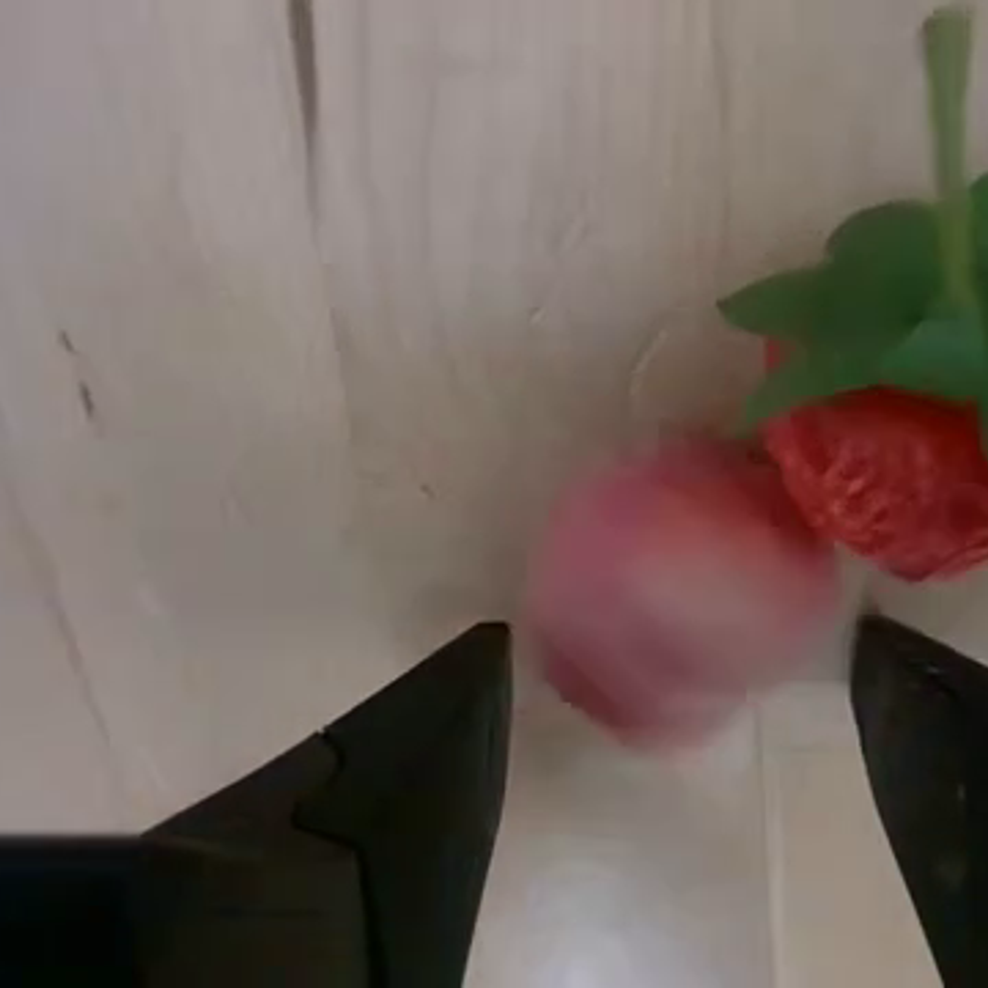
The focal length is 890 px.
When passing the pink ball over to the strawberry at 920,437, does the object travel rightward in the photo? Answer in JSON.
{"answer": "yes"}
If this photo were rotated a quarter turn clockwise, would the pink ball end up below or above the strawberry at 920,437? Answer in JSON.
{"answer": "above"}
